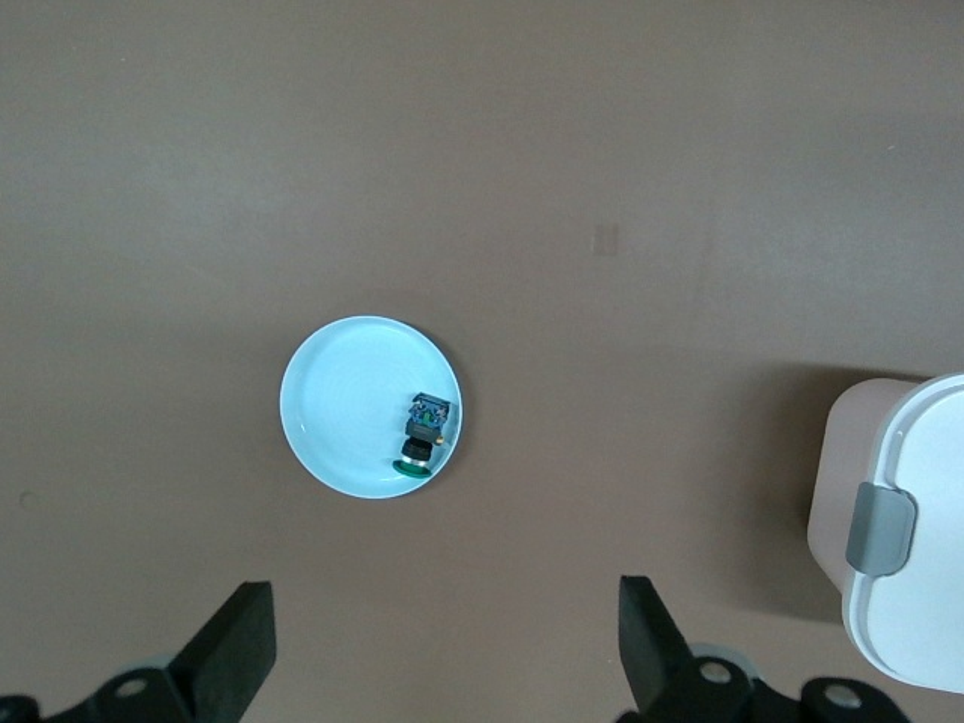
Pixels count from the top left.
end effector approach offset of the box at column 919, row 573 (centimeters)	25.6
the box at column 919, row 573 offset left or right of the gripper (centimeters)	right by 33.0
